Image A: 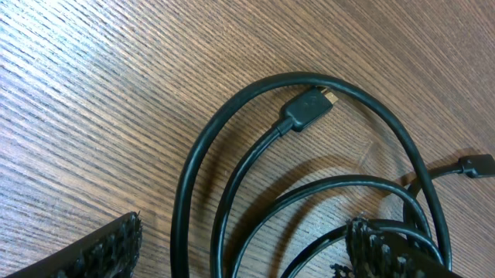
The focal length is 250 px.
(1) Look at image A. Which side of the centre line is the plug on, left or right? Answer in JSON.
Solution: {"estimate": "right"}
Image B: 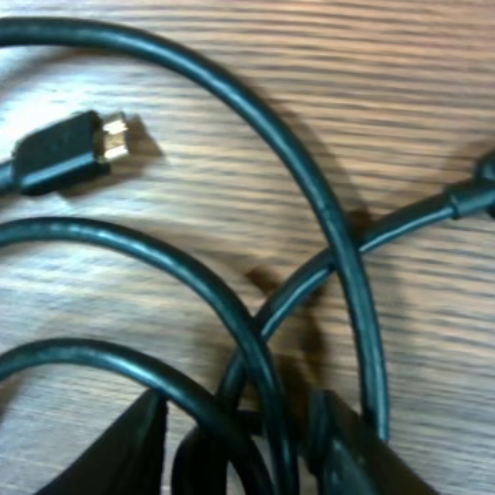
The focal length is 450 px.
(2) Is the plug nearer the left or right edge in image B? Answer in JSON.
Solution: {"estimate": "left"}
